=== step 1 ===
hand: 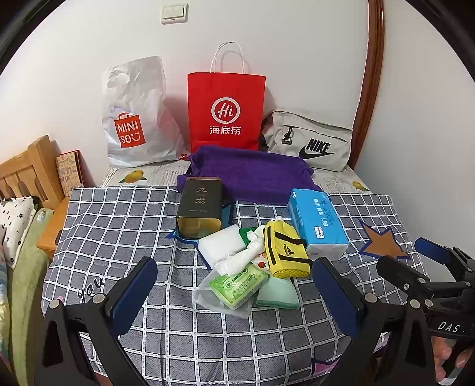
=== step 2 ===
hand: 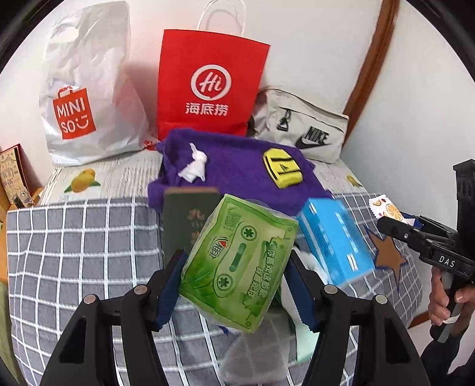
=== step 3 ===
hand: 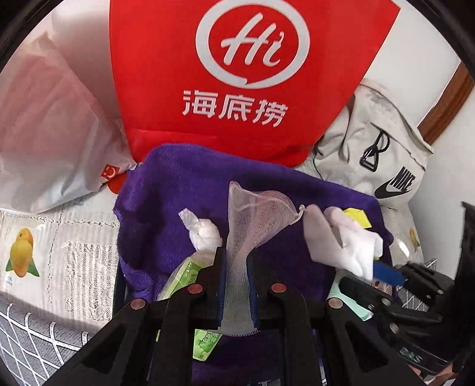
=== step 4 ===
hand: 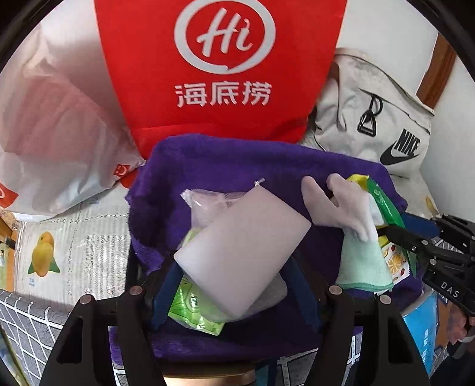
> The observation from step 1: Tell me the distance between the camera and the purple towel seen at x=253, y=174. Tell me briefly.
Close to 53.1cm.
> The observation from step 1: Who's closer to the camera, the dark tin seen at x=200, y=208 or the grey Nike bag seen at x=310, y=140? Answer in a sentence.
That's the dark tin.
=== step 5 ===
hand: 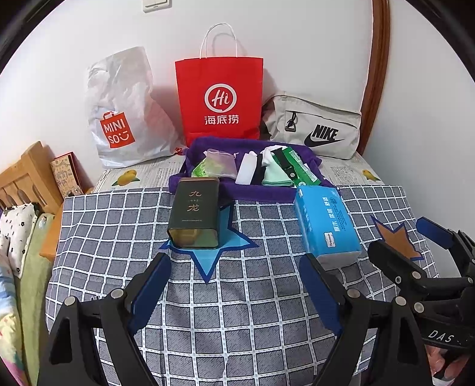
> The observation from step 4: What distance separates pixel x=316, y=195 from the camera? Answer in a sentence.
Its depth is about 17.1cm.
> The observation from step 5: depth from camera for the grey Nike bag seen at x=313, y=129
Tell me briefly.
Maybe 50.2cm.
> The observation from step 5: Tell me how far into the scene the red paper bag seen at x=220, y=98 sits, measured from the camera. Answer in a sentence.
That's 45.4cm.
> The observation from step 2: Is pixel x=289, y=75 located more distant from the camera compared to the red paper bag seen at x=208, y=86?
Yes.
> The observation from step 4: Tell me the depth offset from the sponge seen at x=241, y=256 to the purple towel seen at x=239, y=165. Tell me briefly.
by 11.8cm
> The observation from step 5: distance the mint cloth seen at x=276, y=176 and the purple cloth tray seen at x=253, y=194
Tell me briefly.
roughly 7.6cm
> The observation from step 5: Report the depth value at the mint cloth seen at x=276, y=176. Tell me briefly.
Roughly 41.7cm.
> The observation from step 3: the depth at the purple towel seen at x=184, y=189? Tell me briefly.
Estimated at 19.2cm.
